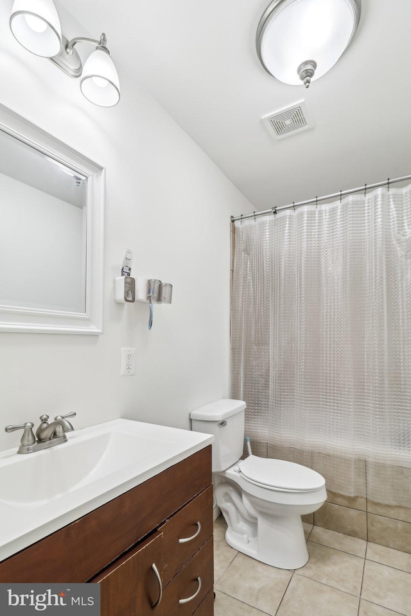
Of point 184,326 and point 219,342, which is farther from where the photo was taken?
point 219,342

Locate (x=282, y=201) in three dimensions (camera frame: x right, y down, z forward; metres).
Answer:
(0.68, -0.94, 2.73)

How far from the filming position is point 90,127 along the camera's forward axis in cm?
122

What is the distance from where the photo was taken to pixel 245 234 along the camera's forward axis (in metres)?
2.31

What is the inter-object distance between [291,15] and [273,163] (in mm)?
1019

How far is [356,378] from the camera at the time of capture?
1827 mm

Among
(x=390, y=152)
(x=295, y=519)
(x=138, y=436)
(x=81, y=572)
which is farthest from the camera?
(x=390, y=152)

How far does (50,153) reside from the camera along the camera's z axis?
1.07m

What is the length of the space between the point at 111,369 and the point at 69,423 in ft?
1.08

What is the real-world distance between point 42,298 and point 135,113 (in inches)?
39.8

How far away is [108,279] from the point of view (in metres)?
1.26

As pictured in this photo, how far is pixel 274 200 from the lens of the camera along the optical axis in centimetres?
271

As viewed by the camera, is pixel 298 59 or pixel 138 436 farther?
pixel 298 59

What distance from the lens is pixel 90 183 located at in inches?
48.0

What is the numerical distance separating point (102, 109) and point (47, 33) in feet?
1.23

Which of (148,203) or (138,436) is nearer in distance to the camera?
(138,436)

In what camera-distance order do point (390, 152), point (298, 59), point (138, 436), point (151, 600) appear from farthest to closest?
1. point (390, 152)
2. point (298, 59)
3. point (138, 436)
4. point (151, 600)

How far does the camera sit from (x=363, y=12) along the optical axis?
3.85 feet

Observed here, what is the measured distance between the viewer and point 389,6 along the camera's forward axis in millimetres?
1153

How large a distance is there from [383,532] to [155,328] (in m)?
1.76

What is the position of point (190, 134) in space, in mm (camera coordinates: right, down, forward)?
(-91, -1050, 1871)

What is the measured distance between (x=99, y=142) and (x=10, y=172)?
42 centimetres

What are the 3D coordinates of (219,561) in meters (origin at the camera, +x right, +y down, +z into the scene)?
(0.08, 1.34, 1.64)
